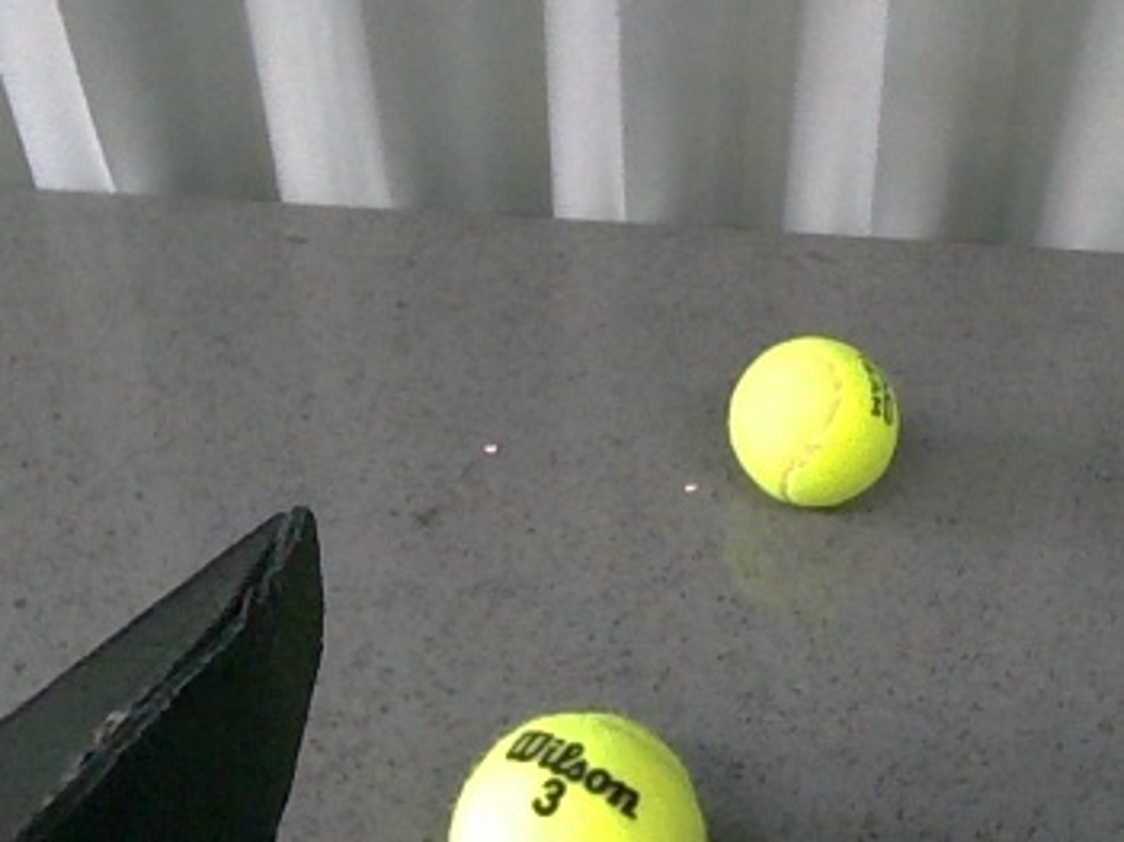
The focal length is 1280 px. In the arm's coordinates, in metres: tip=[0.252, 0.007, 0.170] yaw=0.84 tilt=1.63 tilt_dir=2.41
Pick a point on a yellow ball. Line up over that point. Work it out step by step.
Yellow ball: pixel (578, 840)
Spot straight below the gripper: below the picture
Offset right in the picture ~ -0.038 m
Offset up in the picture ~ 0.146 m
Picture right, in the arm's axes = (cos(yaw), sin(yaw)) = (cos(0.84), sin(0.84)) = (0.667, 0.745)
Picture up, in the arm's axes = (-sin(yaw), cos(yaw)) = (-0.745, 0.667)
Move = offset right * picture right + offset up * picture up = -0.038 * (0.667, 0.745) + 0.146 * (-0.745, 0.667) = (-0.134, 0.069) m
Goal = tip + move = (0.252, 0.007) + (-0.134, 0.069) = (0.118, 0.076) m
Distance to move = sqrt((-0.134)**2 + 0.069**2) = 0.151 m
Lined up to begin with (within 0.02 m)? 0.151 >= 0.02, so no
